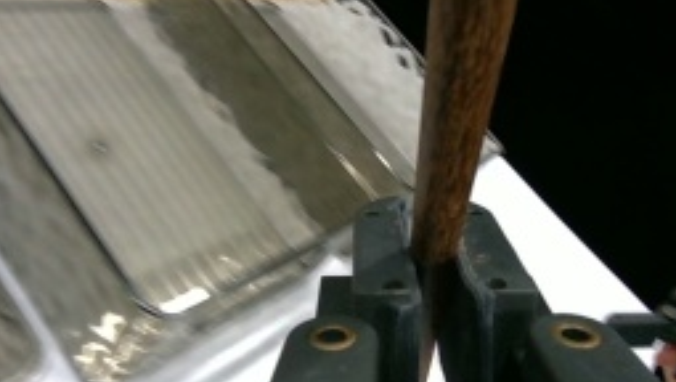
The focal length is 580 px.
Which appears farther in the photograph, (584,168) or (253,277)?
(584,168)

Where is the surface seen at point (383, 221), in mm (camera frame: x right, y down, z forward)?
(8, 6, 105)

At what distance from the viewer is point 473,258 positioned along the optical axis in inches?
3.39

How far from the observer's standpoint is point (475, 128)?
0.070 metres

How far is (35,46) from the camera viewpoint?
0.364 m

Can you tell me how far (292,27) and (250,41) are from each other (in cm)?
18.5

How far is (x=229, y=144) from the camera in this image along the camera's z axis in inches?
15.21

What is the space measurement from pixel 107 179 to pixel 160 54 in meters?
0.125

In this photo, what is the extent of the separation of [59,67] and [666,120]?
1.068 metres

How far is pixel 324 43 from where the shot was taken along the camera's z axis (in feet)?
1.762

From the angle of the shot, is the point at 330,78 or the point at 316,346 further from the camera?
the point at 330,78

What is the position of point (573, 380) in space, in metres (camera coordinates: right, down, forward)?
(0.026, 0.020, 0.060)

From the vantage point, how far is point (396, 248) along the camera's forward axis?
92 mm

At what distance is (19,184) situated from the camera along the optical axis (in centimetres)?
23.8

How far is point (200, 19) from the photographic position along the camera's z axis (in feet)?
1.238

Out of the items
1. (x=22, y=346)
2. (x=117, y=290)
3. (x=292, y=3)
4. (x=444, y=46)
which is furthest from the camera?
(x=292, y=3)

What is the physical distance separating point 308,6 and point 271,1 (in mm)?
42

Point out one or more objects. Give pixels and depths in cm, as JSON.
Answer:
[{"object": "bins", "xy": [112, 139], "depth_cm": 34.8}, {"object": "chopstick", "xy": [473, 59], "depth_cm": 6.2}]
